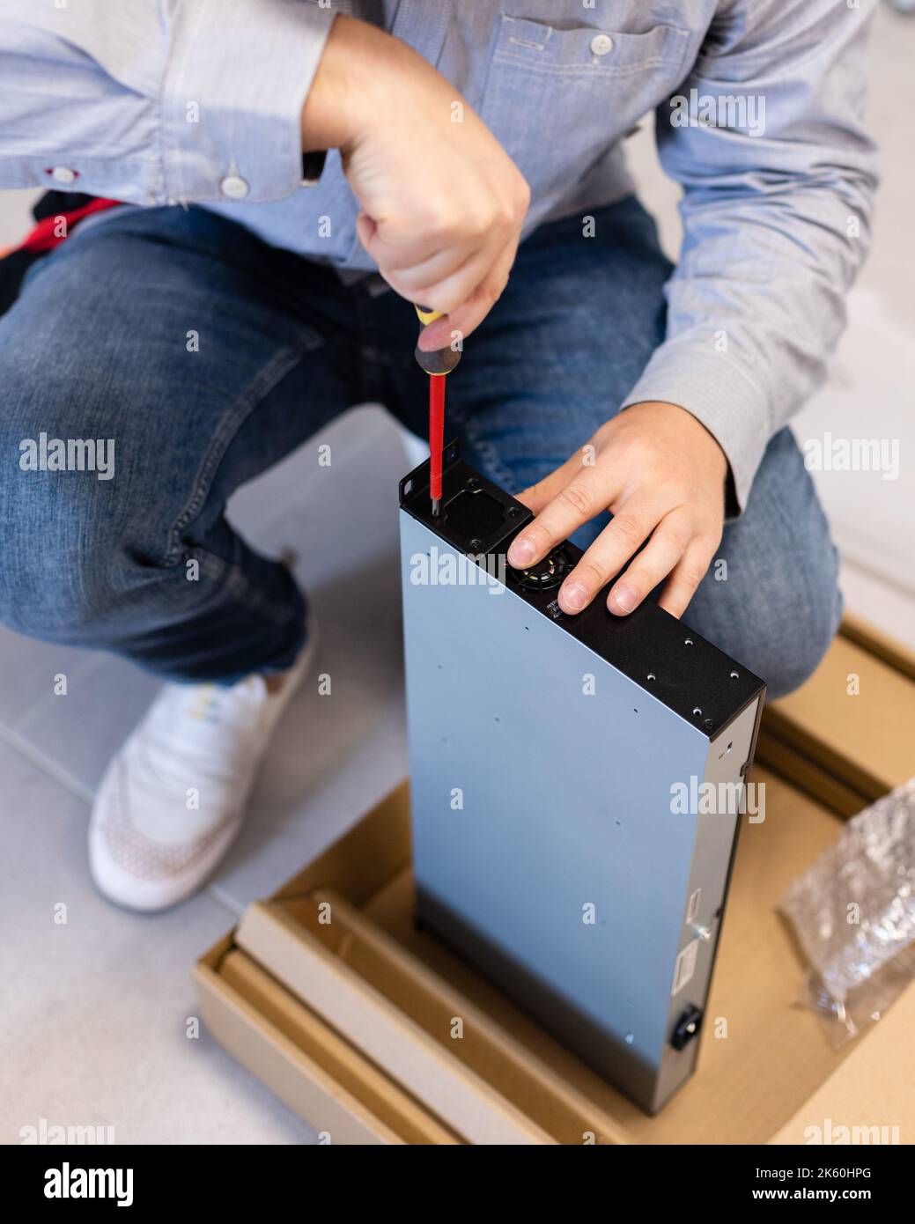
Depth estimate for the shirt cuff at 712,407, please. A rough figure will do. Answer in a sentence.
Answer: The distance between the lens and the shirt cuff at 712,407 is 124 cm.
From the image, estimate how long the red screwdriver shaft really is. A rough figure will do. Answer in a sentence.
Answer: The span of the red screwdriver shaft along its longest direction is 8 cm.
How wide is the white sneaker, so I know how far to open the claw? A rough figure will do. Tell me briefly.
Answer: The breadth of the white sneaker is about 11 cm.
Could you check which is nearer to the camera, the white sneaker or the red screwdriver shaft? Answer in a sentence.
Answer: Looking at the white sneaker and the red screwdriver shaft, what sits nearer the lens is the red screwdriver shaft.
